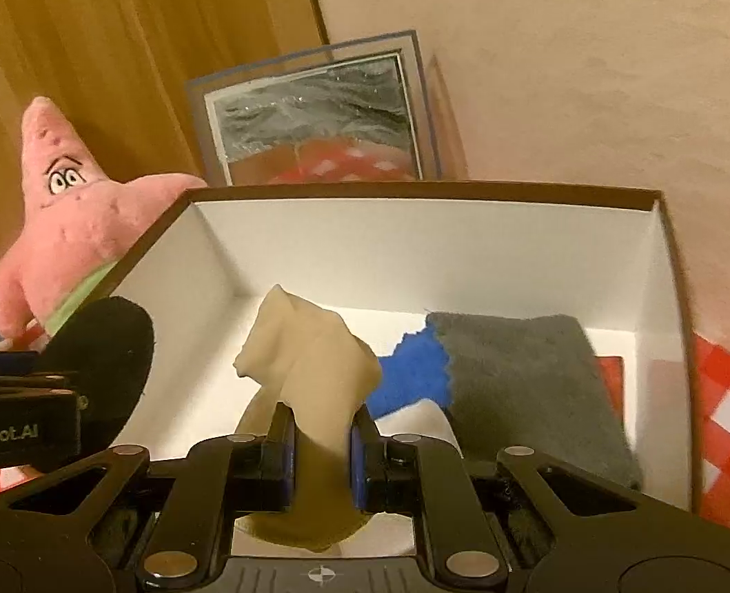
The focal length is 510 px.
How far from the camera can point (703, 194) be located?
276 mm

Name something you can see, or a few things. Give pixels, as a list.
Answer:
- beige cloth [306,360]

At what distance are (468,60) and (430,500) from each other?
0.41 meters

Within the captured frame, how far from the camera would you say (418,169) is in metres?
0.45

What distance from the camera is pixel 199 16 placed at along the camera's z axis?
0.47 m

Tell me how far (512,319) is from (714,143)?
181mm

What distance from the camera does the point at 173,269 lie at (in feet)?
1.24

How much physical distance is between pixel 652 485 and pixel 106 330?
0.26 metres

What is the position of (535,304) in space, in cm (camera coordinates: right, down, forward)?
(11.8, 0.6, 34.4)

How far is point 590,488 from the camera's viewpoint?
0.250ft

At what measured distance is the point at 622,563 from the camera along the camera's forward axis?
55 mm

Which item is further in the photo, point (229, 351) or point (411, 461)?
point (229, 351)

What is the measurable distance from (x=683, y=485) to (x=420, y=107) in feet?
1.21

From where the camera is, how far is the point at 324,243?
1.236 ft

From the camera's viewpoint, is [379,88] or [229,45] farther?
[229,45]

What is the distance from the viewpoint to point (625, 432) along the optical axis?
0.918 ft

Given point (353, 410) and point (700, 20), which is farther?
point (700, 20)

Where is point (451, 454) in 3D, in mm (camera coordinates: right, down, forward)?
(16, 28, 90)
